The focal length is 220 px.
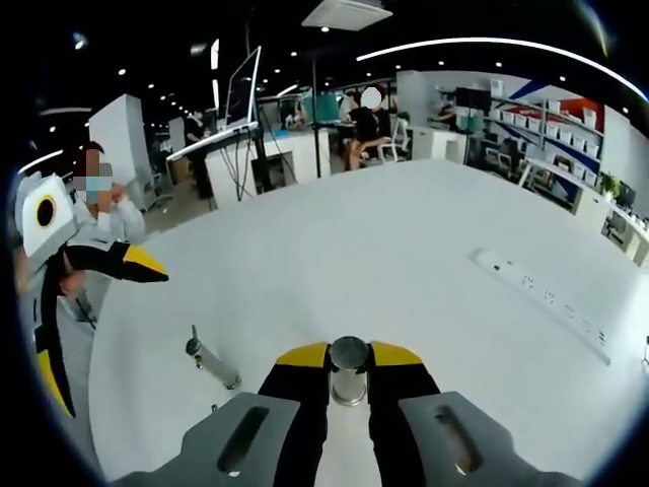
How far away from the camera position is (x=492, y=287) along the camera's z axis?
8.22 inches

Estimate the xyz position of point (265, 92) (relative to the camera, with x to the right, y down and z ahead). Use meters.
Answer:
(-1.518, -3.198, 3.406)

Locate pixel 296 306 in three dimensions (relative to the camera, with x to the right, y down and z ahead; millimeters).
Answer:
(-43, 61, 211)

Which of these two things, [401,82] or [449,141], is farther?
[401,82]

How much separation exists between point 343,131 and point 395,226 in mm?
2538

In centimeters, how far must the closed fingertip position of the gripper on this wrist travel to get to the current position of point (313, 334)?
6.6

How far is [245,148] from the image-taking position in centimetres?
159.2

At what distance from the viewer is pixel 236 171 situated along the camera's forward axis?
64.77 inches

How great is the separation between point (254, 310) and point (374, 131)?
2166 mm

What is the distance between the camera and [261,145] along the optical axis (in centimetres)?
68.9

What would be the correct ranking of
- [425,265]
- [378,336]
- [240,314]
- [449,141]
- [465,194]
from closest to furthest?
1. [378,336]
2. [240,314]
3. [425,265]
4. [465,194]
5. [449,141]

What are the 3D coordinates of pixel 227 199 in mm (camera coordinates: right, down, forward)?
(-1007, -435, 1733)

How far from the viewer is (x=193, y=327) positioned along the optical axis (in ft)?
0.407

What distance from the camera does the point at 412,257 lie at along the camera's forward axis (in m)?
0.268

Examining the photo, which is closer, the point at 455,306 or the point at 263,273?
the point at 455,306

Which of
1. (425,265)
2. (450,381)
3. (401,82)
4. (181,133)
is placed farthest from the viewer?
(401,82)

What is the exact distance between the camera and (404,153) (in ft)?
10.029

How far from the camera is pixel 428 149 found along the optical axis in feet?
8.797

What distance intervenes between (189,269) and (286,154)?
1.786 metres

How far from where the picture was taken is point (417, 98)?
3.935 meters

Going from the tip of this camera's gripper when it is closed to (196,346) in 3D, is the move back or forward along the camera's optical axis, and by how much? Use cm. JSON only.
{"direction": "back", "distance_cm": 1.9}

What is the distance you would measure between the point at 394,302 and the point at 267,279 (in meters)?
0.149

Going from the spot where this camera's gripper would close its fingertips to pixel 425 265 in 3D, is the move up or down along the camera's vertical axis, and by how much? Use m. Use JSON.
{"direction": "up", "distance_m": 0.039}

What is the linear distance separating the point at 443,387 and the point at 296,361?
0.126 m

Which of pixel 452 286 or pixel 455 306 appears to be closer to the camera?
pixel 455 306

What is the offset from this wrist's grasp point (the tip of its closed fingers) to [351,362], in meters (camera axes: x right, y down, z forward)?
(0.002, -0.004, -0.030)

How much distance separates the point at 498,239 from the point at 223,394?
42.1cm
